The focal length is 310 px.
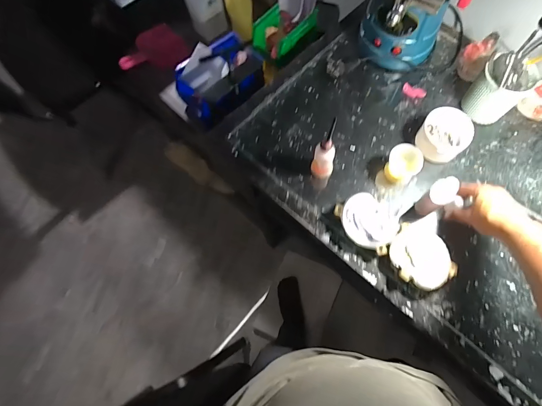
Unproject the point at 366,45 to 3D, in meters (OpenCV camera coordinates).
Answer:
(0.218, -0.358, 0.677)

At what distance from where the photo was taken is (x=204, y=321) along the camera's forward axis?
1.30 meters

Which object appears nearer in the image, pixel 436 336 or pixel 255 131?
pixel 436 336

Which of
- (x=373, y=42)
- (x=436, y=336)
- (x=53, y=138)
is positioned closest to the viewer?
(x=436, y=336)

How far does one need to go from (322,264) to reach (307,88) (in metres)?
0.80

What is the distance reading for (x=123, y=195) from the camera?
5.329 feet

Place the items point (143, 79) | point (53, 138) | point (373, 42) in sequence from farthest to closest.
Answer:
point (143, 79)
point (53, 138)
point (373, 42)

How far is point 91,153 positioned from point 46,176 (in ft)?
0.68

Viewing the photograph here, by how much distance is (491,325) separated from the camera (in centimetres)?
50.1

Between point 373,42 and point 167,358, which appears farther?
point 167,358

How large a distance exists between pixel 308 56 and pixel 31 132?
3.339 ft

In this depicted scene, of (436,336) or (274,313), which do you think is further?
(274,313)

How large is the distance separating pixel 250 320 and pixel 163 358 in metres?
0.37

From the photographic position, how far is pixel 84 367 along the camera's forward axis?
4.143ft

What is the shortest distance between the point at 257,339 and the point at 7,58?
1.41m

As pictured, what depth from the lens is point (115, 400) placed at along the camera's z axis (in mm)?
1207

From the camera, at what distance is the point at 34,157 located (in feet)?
3.81

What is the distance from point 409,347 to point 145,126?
1.56m

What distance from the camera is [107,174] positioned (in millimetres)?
1536

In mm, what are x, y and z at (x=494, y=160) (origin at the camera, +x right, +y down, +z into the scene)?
(466, -89, 597)

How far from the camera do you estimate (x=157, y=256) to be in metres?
1.38

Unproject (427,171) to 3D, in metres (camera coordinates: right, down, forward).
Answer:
(0.327, -0.065, 0.609)

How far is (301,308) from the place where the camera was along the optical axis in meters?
1.24
